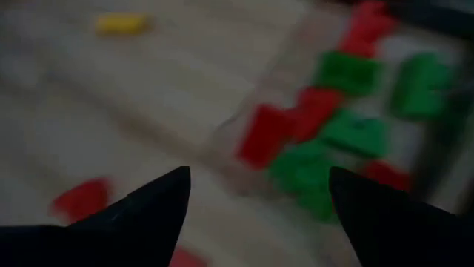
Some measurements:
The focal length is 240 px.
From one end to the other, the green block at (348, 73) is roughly 6.1 cm.
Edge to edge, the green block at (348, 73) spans 3.9 cm.
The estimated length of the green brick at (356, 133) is 6.2 cm.
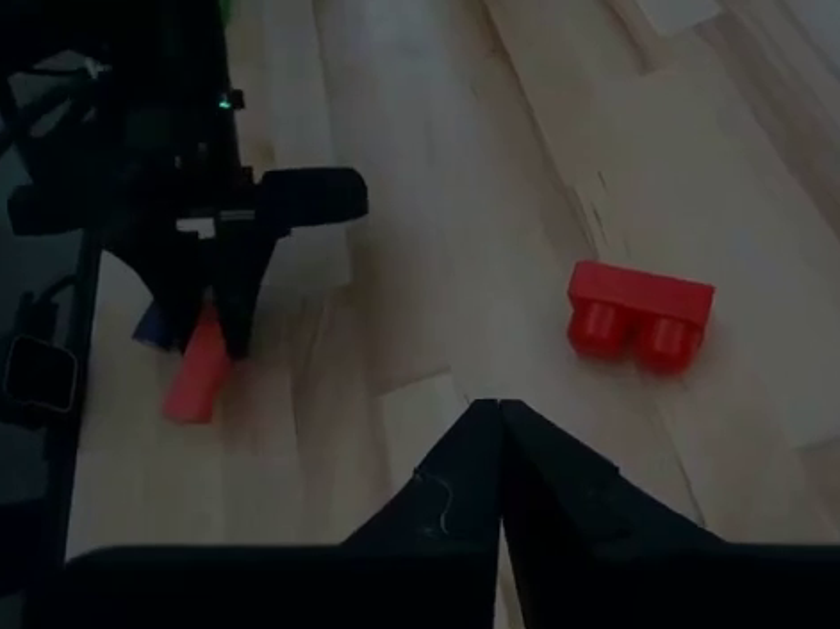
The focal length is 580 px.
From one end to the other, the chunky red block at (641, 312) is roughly 5.9 cm.
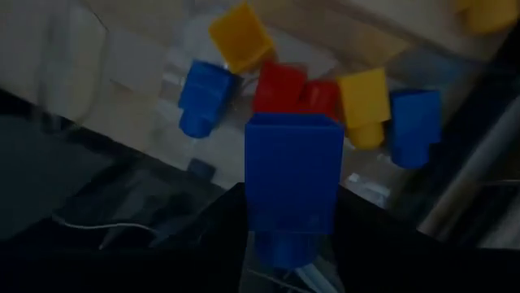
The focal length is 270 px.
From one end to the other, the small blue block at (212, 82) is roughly 5.9 cm.
